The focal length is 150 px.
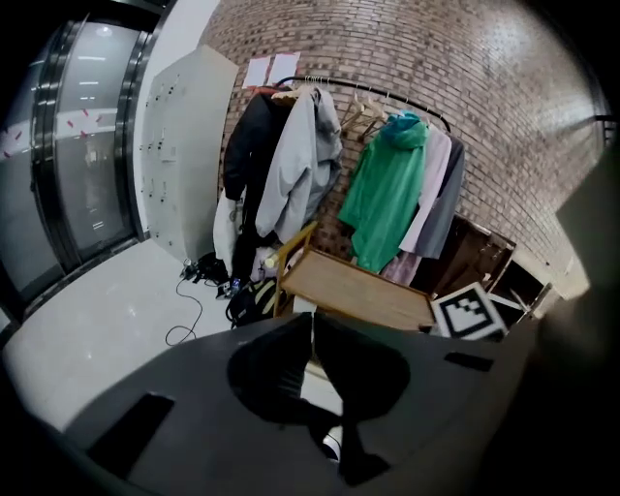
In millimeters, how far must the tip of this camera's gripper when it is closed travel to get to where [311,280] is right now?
446

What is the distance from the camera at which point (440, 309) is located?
13.0 centimetres

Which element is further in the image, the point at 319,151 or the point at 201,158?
the point at 201,158

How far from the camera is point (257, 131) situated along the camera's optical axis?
0.529 metres

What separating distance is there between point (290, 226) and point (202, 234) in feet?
3.348

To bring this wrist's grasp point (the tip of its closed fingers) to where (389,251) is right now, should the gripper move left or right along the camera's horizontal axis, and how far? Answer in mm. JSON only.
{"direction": "right", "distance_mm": 341}

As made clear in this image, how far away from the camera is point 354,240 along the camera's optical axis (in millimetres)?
744

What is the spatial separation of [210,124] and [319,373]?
74.46 inches

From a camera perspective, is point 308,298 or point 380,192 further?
point 380,192

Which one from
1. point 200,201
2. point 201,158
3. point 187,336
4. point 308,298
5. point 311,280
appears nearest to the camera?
point 308,298

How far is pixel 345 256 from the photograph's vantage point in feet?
3.744

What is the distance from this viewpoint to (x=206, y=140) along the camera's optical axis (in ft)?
2.779

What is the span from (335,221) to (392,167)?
1.866ft

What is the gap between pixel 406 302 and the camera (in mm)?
541

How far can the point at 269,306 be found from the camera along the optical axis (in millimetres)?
797

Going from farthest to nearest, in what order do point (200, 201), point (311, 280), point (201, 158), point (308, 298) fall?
point (200, 201) → point (201, 158) → point (311, 280) → point (308, 298)

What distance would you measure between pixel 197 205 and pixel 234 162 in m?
0.748

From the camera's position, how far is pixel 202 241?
46.75 inches

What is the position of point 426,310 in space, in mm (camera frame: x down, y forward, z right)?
(287, 514, 506)

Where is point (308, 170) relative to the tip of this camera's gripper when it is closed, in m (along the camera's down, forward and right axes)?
(-0.346, 0.421, -0.019)

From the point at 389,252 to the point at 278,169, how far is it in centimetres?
58.5

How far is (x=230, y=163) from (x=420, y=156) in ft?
2.666

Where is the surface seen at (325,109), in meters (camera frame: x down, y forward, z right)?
(-0.606, 0.514, 0.065)

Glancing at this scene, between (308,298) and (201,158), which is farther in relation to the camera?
(201,158)

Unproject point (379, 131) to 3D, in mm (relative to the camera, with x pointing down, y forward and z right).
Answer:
(-700, 716, 415)

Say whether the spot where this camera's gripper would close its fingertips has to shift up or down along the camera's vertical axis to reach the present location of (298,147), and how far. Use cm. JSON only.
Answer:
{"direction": "up", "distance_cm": 42.9}

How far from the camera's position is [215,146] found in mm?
932
